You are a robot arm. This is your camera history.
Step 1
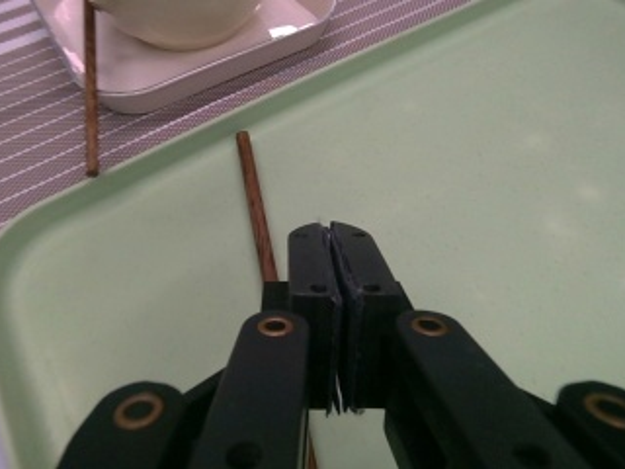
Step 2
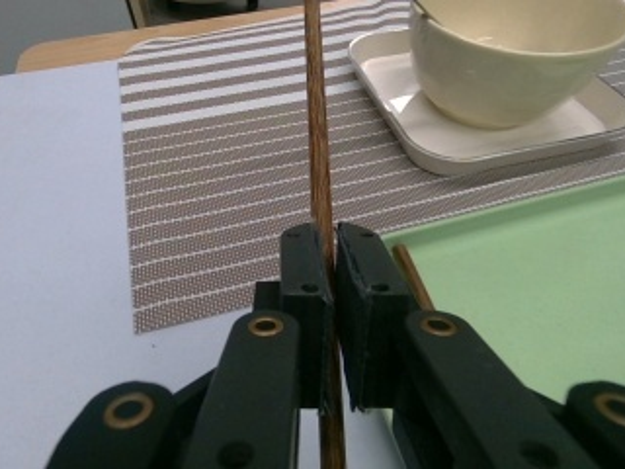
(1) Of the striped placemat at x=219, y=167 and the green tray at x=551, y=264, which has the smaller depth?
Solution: The green tray.
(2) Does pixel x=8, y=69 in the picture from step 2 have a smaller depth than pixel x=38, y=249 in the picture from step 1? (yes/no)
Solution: No.
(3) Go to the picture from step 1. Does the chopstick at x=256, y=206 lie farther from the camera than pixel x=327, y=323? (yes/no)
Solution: Yes.
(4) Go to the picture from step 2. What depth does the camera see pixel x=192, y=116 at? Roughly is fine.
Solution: 287 mm.
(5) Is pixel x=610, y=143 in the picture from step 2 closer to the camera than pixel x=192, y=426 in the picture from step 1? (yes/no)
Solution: No.
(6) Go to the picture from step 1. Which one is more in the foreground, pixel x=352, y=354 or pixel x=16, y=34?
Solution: Pixel x=352, y=354.
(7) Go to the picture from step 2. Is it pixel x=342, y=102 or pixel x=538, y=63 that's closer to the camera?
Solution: Pixel x=538, y=63.
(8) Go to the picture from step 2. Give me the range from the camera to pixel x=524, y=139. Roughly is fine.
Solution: 276 mm.
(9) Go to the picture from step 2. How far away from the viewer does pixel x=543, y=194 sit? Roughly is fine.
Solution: 250 mm.
